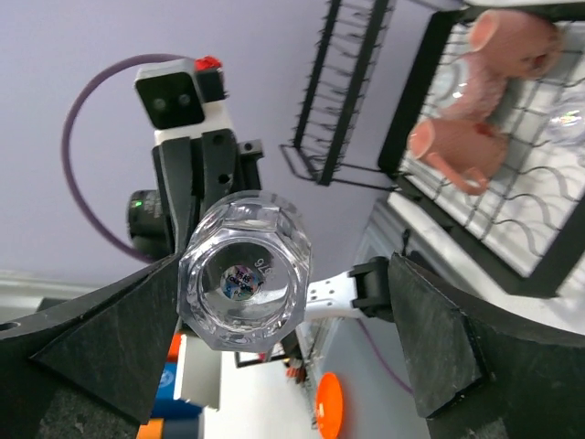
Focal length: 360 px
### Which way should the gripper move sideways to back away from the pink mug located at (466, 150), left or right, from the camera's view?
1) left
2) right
1

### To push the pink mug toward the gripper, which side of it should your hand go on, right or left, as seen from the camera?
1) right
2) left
1

